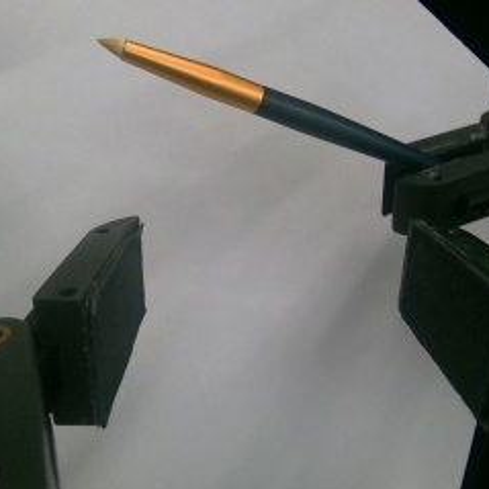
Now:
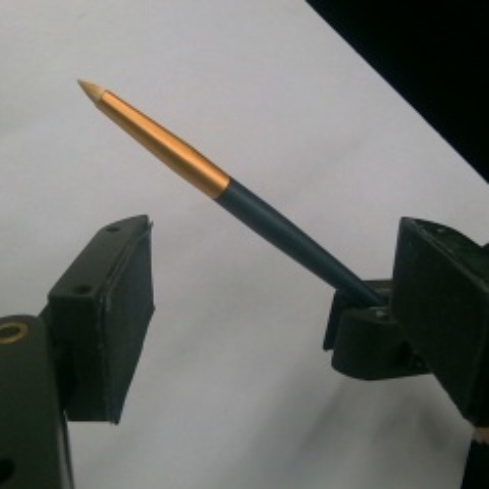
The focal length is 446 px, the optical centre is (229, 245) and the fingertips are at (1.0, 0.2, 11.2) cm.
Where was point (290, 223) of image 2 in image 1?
[336, 111]
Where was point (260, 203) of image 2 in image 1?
[300, 103]
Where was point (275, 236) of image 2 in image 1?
[319, 130]
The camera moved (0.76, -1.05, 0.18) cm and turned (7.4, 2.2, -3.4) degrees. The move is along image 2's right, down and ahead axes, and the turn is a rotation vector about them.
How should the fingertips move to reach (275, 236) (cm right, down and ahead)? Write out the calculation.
In image 1: (319, 130)
Lens distortion: small
With the camera's turn undone = (319, 130) rotated by (-7.4, -2.2, 3.4) degrees = (304, 195)
Parallax in y = 195 - 236 = -41 px
Pixels from centre = 195 - 245 = -50 px
Depth = (focal length · move down - pixels from centre · move ahead) / parallax = (446 · (-1.05) - (-50) · 0.18) / (-41) = (-468.3 - (-9)) / (-41) = -459.3 / (-41) = 11.2 cm
Right of the camera = (x - centre x) · depth / focal length = (275 - 229) · 11.2 / 446 = 1.2 cm
Down from the camera = (y - centre y) · depth / focal length = (236 - 245) · 11.2 / 446 = -0.2 cm
Offset = (right, down, depth) - fingertips = (1.2, -0.2, 11.2) - (1.0, 0.2, 11.2) = (0.2, -0.4, 0.0) cm
Is that point where the fingertips would close? yes
